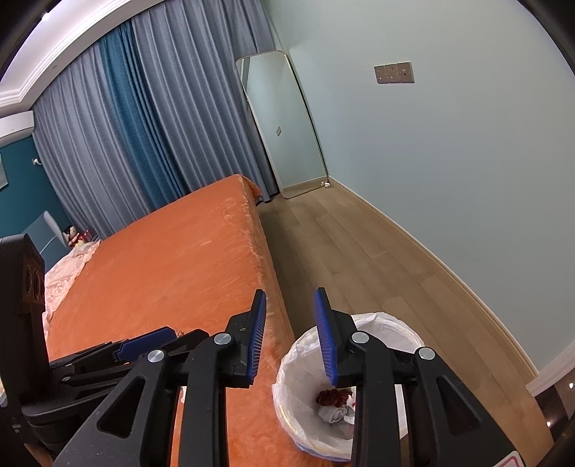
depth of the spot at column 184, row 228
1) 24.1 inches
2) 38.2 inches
2)
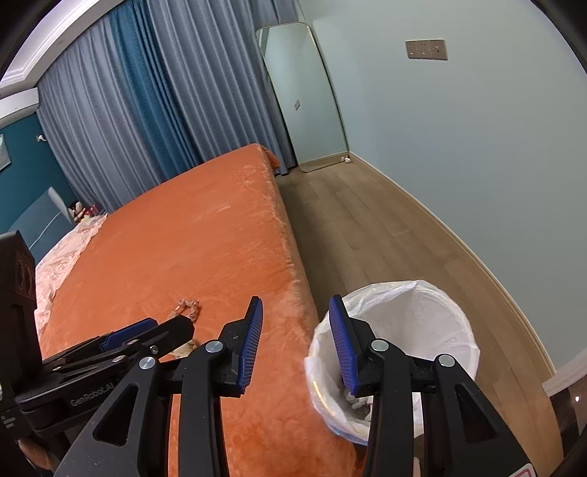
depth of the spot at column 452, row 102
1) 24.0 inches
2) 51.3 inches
1)
